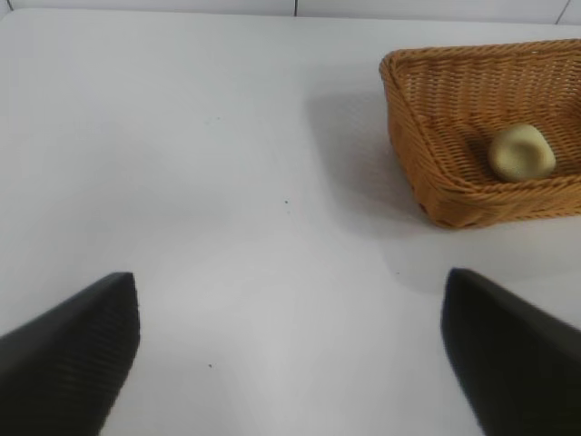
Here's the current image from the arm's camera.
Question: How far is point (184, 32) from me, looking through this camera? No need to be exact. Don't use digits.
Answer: six hundred thirty-nine millimetres

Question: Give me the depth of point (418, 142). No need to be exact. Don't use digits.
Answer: four hundred seven millimetres

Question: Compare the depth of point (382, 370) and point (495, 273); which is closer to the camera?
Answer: point (382, 370)

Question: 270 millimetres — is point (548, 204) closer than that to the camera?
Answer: no

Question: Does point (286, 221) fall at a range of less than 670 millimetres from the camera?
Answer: yes

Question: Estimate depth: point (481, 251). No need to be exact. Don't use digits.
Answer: four hundred thirty-four millimetres

